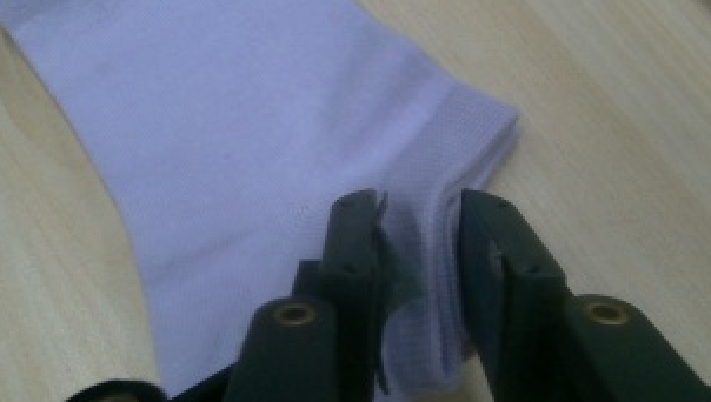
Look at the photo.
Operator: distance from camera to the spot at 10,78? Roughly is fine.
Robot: Depth: 151 mm.
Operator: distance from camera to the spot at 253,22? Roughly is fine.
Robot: Depth: 134 mm.
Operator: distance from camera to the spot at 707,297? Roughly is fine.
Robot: Depth: 114 mm.
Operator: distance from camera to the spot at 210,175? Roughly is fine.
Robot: Depth: 113 mm.
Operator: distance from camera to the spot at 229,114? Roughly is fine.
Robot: Depth: 121 mm.
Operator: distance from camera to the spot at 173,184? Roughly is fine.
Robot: Depth: 114 mm.
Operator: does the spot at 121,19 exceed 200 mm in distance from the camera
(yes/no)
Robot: no
